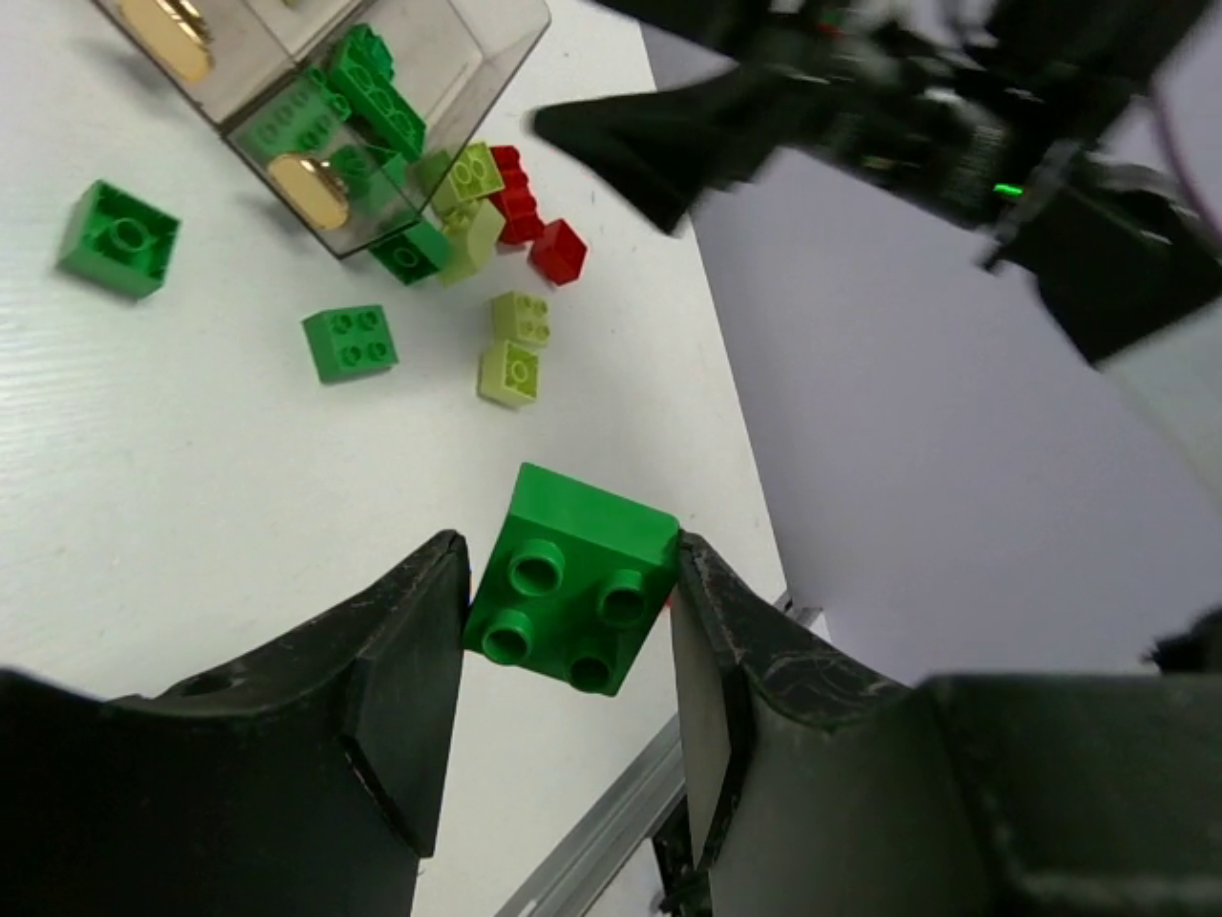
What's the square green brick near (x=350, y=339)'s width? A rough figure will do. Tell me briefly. Just about 41 millimetres.
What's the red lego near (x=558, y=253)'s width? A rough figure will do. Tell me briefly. Just about 37 millimetres.
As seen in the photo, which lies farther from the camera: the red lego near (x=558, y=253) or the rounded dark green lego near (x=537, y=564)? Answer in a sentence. It would be the red lego.
